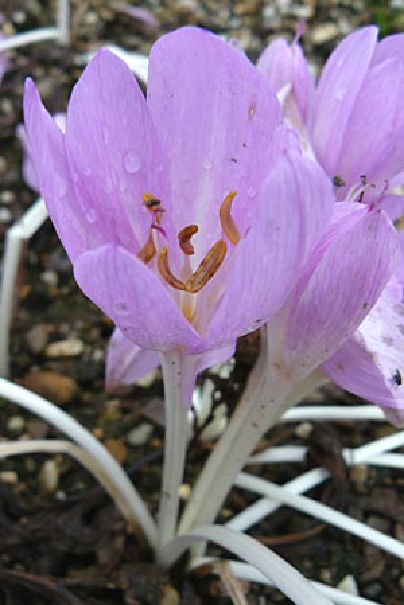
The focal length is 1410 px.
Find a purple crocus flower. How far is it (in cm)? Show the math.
Pixel: (178, 195)
Edge pixels: (108, 53), (232, 351)
Span in the image = √((232 - 108)² + (351 - 53)²) = 323 px
Actual span ≈ 6.1 cm
Depth = focal length · actual span / span in the image = 1410 · 6.1 / 323 = 26.6 cm
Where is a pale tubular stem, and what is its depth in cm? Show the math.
Pixel: (171, 447)
Edge pixels: (158, 557), (174, 350)
Span in the image = √((174 - 158)² + (557 - 350)²) = 208 px
Actual span ≈ 4.5 cm
Depth = focal length · actual span / span in the image = 1410 · 4.5 / 208 = 30.5 cm
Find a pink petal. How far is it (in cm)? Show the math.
Pixel: (210, 128)
Edge pixels: (197, 28), (218, 235)
Span in the image = √((218 - 197)² + (235 - 28)²) = 208 px
Actual span ≈ 4.0 cm
Depth = focal length · actual span / span in the image = 1410 · 4.0 / 208 = 27.1 cm
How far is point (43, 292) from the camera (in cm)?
46.3
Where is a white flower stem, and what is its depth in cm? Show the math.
Pixel: (243, 438)
Edge pixels: (181, 533), (313, 373)
Span in the image = √((313 - 181)² + (533 - 373)²) = 207 px
Actual span ≈ 4.6 cm
Depth = focal length · actual span / span in the image = 1410 · 4.6 / 207 = 31.3 cm
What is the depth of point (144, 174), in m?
0.270
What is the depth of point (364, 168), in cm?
29.6
